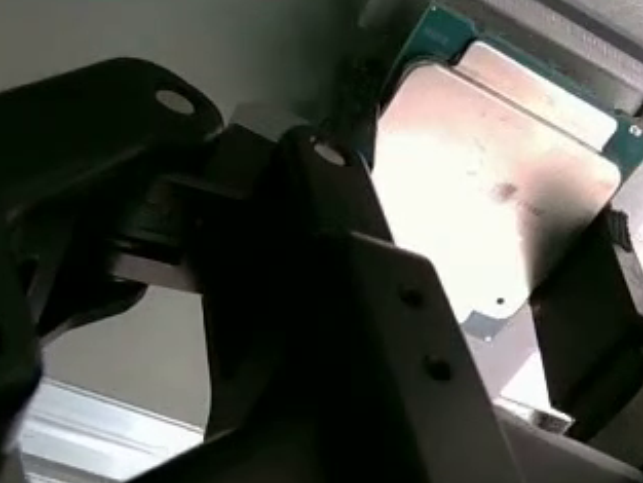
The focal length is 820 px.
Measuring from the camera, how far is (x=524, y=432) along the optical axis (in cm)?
9.2

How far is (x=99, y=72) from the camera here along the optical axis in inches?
4.35

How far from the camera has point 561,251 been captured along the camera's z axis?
15.0 centimetres

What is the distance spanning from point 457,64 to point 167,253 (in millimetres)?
56

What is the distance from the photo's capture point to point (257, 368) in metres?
0.100

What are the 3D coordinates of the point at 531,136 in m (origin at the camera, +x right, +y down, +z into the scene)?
(0.036, -0.018, 0.138)

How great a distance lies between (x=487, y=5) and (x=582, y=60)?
20 millimetres

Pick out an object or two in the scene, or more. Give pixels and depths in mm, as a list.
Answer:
- cpu (504, 179): 142 mm

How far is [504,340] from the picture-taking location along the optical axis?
19.5 centimetres

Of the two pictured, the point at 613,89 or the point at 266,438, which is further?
the point at 613,89

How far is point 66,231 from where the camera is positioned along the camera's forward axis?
0.322ft

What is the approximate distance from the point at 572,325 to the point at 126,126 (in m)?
0.085

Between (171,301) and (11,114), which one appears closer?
(11,114)

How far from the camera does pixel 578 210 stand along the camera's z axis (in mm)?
145

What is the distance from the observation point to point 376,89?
13.9 centimetres

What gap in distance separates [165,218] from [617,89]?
8.4cm

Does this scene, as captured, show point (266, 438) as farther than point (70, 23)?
No

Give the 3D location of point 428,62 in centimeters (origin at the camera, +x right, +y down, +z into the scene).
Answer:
(1.7, -2.8, 13.2)
